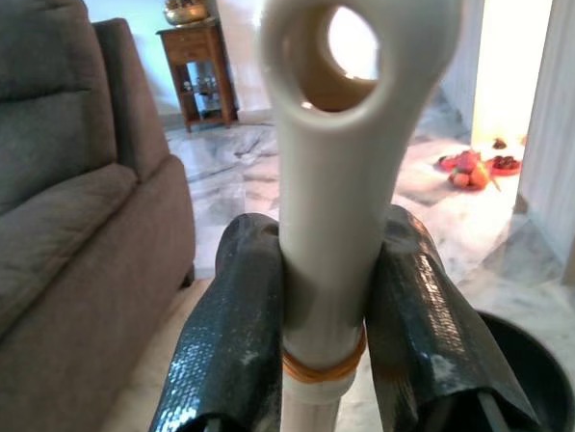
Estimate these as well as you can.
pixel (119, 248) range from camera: 35.1 in
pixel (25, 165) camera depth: 34.8 in
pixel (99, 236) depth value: 33.6 in
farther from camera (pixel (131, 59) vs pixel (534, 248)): Pixel (534, 248)
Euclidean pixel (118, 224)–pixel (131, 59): 16.7 in
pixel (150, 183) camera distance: 40.2 in
